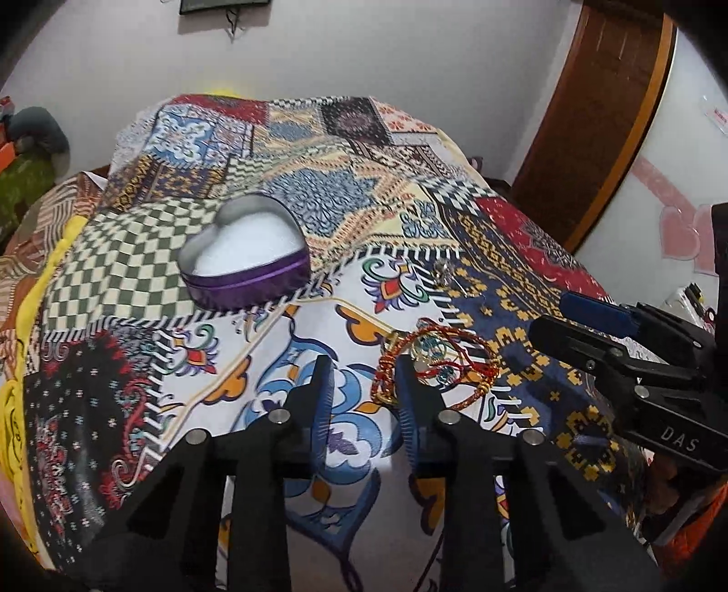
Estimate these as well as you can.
Is the gap between the camera and the patchwork bedspread seen at [282, 191] smaller than 100mm? Reply YES or NO.
NO
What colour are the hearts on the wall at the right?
Pale pink
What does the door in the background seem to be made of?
The door seems to be made of wood.
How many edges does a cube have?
A cube has twelve edges.
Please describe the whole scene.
A bed covered with a busy patchwork-print cloth fills most of the view, with an open heart-shaped tin and a tangle of beaded jewellery lying on it. Black gripper jaws reach in from the bottom, and another black gripper marked DAS is on the right. Behind the bed are a plain pale wall and a brown door.
